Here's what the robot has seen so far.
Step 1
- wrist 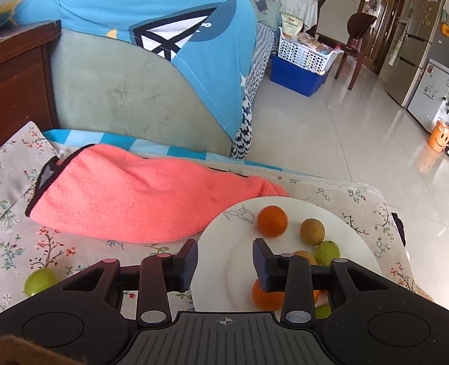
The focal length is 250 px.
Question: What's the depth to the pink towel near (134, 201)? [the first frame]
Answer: Somewhere near 23.5 cm.

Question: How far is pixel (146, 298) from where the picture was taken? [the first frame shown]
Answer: 6.9 cm or so.

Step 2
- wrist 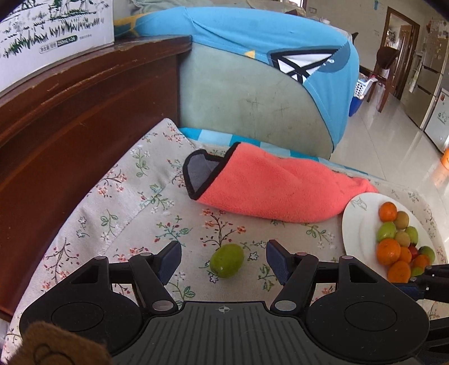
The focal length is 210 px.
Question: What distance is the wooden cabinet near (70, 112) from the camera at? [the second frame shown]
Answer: Depth: 15.7 cm.

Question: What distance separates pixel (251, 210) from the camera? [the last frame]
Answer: That's 24.4 cm.

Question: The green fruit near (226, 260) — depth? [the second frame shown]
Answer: 18.5 cm, roughly.

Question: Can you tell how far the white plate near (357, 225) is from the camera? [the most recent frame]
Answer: It's roughly 24.0 cm from the lens.

